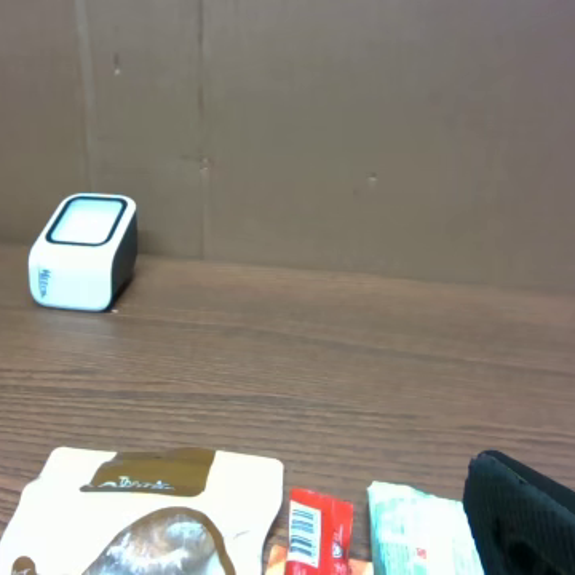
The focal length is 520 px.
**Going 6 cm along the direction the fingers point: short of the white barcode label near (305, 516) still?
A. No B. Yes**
B. Yes

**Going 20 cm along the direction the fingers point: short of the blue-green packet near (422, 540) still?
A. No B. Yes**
A. No

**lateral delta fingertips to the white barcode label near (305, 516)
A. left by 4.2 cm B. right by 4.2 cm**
B. right by 4.2 cm

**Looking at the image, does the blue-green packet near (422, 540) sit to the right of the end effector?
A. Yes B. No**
A. Yes

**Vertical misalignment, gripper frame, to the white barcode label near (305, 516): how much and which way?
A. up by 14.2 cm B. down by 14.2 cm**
B. down by 14.2 cm

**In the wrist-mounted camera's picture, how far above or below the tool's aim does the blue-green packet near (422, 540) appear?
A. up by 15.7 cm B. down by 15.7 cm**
B. down by 15.7 cm

